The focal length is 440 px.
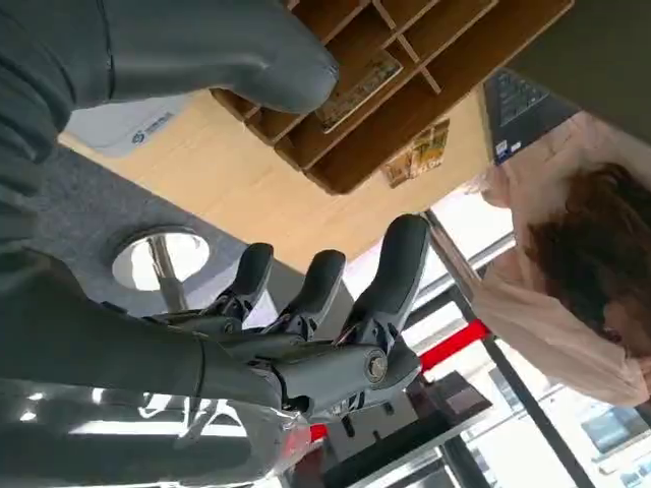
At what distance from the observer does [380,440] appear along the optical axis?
0.960 metres

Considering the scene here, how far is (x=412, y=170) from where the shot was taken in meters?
0.582

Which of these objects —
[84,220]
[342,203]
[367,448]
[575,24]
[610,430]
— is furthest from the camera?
[610,430]

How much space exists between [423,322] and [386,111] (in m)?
3.328

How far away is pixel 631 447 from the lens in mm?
2664

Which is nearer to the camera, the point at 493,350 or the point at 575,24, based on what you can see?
the point at 575,24

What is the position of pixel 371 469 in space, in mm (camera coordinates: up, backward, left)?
(-484, -935, -100)

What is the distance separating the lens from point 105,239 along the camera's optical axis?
1531mm

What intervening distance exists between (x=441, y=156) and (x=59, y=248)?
4.512ft

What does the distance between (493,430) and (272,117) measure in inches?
130.52

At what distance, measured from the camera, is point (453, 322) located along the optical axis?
3442 millimetres

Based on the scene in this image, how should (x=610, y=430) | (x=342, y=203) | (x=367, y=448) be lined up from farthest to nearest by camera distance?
(x=610, y=430), (x=367, y=448), (x=342, y=203)

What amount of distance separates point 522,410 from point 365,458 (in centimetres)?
254.4

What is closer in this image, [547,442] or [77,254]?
[77,254]

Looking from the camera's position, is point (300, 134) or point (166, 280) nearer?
point (300, 134)

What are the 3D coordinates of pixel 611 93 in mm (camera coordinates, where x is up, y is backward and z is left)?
(110, -310, -208)

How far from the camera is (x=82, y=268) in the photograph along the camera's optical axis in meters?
1.606

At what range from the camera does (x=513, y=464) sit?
2.902 meters

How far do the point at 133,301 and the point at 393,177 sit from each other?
165.2 cm

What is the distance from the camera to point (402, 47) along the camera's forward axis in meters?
0.276

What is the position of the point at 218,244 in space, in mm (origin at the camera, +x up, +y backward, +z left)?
(-2, -1815, 437)

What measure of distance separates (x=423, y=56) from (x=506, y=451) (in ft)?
10.859

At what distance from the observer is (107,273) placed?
5.512 ft
